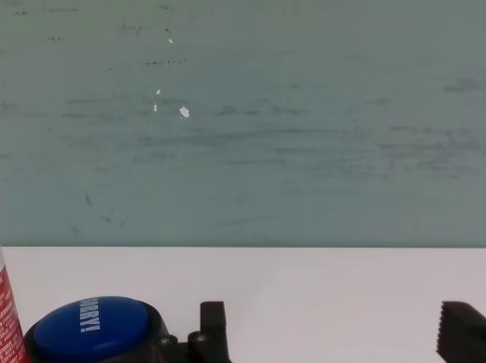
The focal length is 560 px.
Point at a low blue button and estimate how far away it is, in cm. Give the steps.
Position in the image: (92, 329)
Edge pixels: (34, 341), (148, 318)
Apparent size = √((148 − 34)² + (341 − 318)²) = 116 px
Actual size ≈ 6.2 cm
Depth = focal length × actual size / apparent size = 560 × 6.2 / 116 = 29.9 cm
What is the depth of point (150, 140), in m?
0.499
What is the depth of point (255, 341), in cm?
35.2
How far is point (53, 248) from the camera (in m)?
0.554
